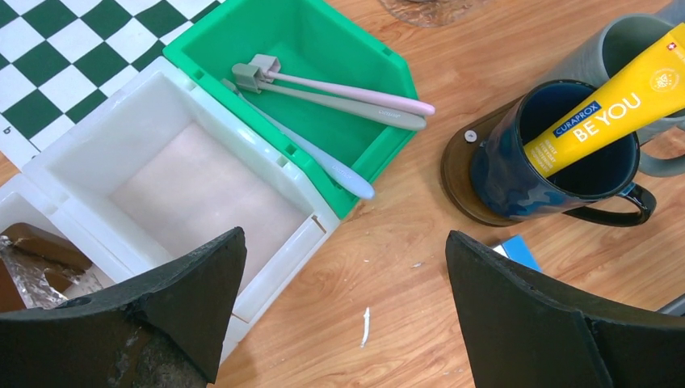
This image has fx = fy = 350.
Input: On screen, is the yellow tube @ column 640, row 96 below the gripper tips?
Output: No.
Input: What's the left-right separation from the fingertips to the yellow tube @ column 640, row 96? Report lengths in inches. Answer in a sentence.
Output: The side offset from the fingertips to the yellow tube @ column 640, row 96 works out to 7.4in to the right.
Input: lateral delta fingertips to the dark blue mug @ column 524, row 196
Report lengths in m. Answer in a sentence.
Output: The side offset from the fingertips to the dark blue mug @ column 524, row 196 works out to 0.127m to the right.
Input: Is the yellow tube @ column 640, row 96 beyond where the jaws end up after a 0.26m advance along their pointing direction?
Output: no
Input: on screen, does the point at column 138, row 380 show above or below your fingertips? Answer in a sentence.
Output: In the image, the point at column 138, row 380 is below the fingertips.
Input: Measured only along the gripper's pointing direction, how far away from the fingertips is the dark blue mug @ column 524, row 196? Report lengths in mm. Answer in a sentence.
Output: The approach-axis offset between the TCP and the dark blue mug @ column 524, row 196 is 77mm.
